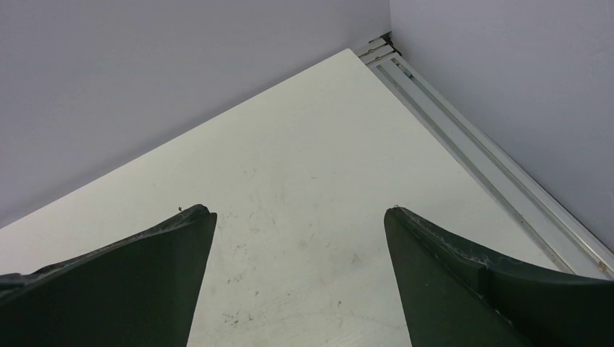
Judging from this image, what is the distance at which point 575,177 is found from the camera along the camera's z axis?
1.151ft

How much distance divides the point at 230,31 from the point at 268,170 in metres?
0.241

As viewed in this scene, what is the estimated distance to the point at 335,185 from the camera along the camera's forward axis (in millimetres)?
452

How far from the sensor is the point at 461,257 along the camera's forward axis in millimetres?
82

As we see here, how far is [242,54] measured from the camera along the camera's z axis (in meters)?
0.559

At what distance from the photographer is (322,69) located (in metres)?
0.607

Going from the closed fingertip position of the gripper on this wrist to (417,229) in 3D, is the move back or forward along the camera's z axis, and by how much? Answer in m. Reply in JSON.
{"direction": "back", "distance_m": 0.041}

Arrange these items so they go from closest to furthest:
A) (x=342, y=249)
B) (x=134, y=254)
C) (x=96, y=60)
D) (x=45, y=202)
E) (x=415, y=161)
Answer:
1. (x=134, y=254)
2. (x=342, y=249)
3. (x=415, y=161)
4. (x=96, y=60)
5. (x=45, y=202)

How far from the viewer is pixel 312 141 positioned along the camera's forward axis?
1.682 feet

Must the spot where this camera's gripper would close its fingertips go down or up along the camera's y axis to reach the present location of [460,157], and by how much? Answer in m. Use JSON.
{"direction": "up", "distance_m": 0.039}

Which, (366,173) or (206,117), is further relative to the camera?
(206,117)

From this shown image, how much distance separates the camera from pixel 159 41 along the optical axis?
1.618ft

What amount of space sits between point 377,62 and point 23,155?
663mm

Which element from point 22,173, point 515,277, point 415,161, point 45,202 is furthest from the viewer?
point 45,202

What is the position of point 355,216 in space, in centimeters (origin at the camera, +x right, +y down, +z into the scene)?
(6.7, 5.8, 41.7)

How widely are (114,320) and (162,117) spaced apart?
588mm

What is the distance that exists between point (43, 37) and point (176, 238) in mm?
508

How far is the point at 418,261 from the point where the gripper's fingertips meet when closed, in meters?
0.061

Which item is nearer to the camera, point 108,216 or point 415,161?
point 415,161

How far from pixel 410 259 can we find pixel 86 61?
1.829 feet

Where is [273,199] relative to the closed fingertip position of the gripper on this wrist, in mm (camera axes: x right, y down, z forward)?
(-44, 22, 321)

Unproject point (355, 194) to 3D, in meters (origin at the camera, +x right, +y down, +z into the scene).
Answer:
(0.070, 0.030, 0.435)

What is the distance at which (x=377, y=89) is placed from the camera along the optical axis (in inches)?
21.07

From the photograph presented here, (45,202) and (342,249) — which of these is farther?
(45,202)

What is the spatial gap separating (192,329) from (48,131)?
42.6 centimetres

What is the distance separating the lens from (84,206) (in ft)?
1.926

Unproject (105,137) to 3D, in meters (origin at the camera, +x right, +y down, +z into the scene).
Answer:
(-0.373, -0.066, 0.583)
